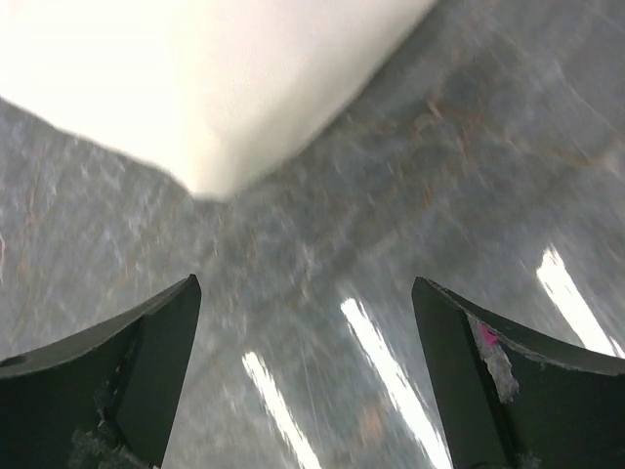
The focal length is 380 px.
Find the distance between pixel (x=372, y=294) and the camera.
(a) 7.3 inches
(b) 4.3 inches
a
Find the distance between pixel (x=372, y=294) and pixel (x=220, y=232).
(a) 5.4 inches
(b) 3.6 inches
(c) 8.0 inches
(d) 2.4 inches
b
Find the depth of pixel (x=220, y=232).
(a) 5.0 inches
(b) 8.5 inches
b
Seen from the camera, which is farther off, pixel (x=595, y=144) or pixel (x=106, y=166)?
(a) pixel (x=106, y=166)
(b) pixel (x=595, y=144)
a
What's the distance to pixel (x=455, y=275) from the camera position?
(a) 6.6 inches
(b) 9.5 inches
a
What's the camera depth reading for pixel (x=516, y=443)?
(a) 3.0 inches
(b) 1.7 inches
a
